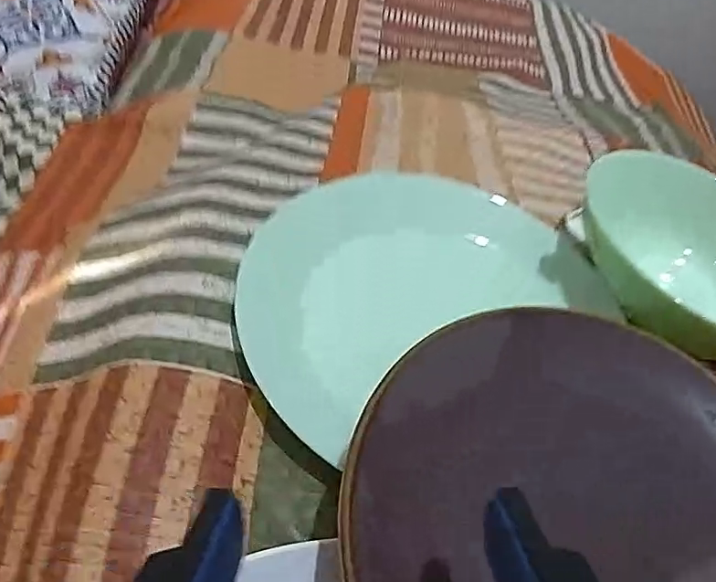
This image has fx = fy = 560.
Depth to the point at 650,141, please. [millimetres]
452 mm.
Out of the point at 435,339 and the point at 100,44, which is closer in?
The point at 435,339.
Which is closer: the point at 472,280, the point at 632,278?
The point at 632,278.
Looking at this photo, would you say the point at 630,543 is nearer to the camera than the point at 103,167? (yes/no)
Yes.
